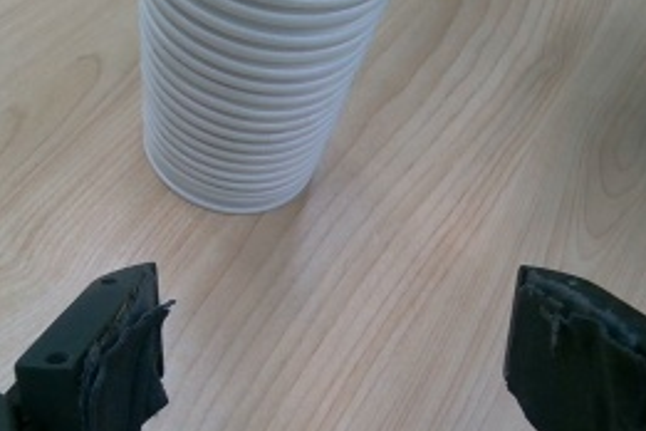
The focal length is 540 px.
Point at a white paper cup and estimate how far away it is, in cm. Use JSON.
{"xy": [251, 58], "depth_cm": 14.3}
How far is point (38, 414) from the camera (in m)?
0.069
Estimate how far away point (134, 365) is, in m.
0.086
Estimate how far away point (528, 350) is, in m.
0.096
